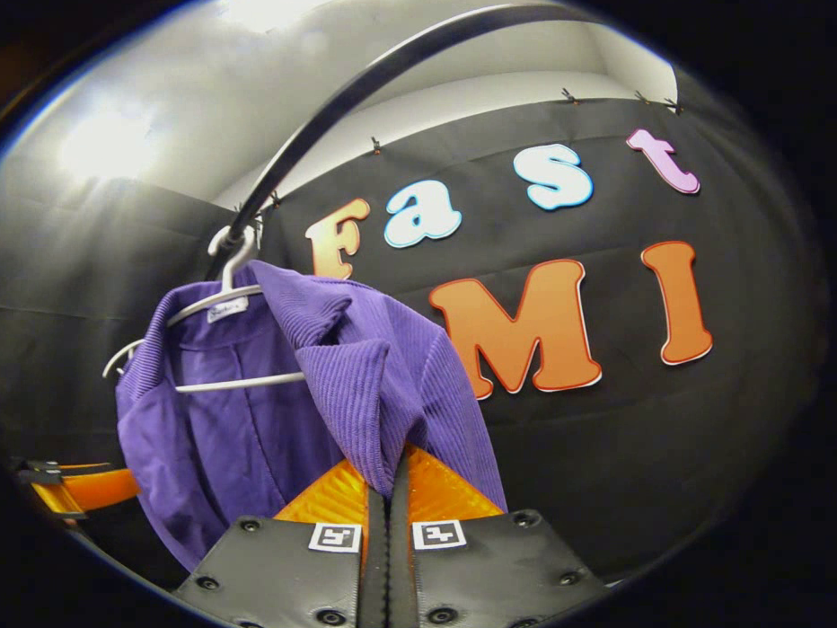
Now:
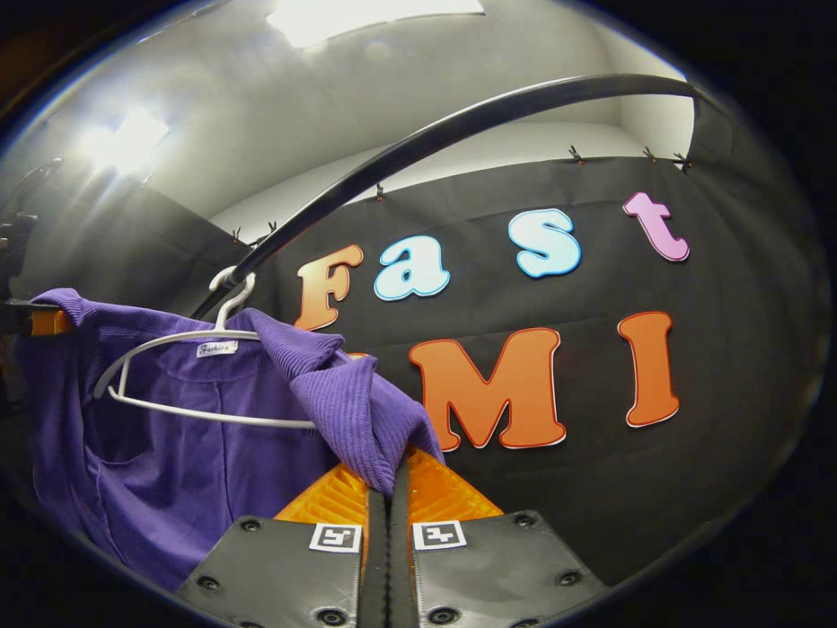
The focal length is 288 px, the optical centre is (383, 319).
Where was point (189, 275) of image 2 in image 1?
[196, 257]
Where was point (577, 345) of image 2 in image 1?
[602, 276]
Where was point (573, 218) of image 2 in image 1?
[578, 152]
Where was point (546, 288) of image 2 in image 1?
[562, 220]
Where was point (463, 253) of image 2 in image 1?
[471, 192]
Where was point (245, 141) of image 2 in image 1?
[229, 120]
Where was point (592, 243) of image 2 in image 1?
[602, 175]
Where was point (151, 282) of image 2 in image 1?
[157, 270]
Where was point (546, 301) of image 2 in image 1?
[564, 233]
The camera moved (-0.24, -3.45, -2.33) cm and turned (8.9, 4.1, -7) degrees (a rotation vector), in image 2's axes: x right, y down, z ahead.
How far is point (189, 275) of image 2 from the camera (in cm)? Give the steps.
Match in image 1: (196, 257)
Lens distortion: too large to triangulate
Estimated depth ≈ 99.0 cm
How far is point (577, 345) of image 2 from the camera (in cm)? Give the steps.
Match in image 1: (602, 276)
Lens distortion: too large to triangulate
Estimated depth ≈ 55.5 cm
